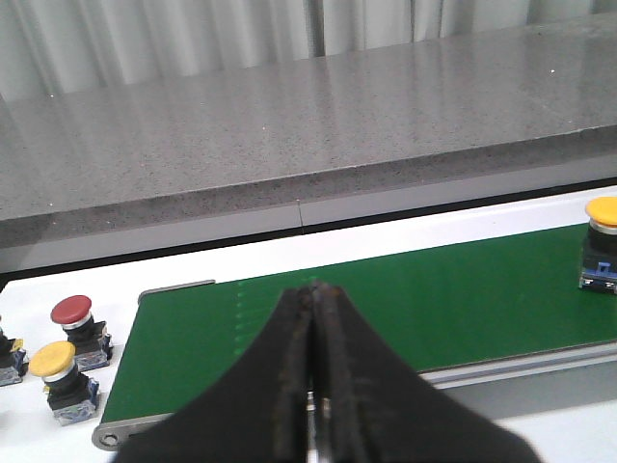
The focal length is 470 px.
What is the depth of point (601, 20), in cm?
108.5
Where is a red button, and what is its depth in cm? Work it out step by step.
Location: (71, 309)
Opposite edges: (53, 309), (89, 309)
Size in pixels = 89 - 53 = 36 px
Actual size ≈ 3.5 cm
Distance from the camera = focal length · actual size / size in pixels = 470 · 3.5 / 36 = 45.7 cm
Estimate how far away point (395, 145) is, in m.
0.656
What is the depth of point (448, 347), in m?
0.376
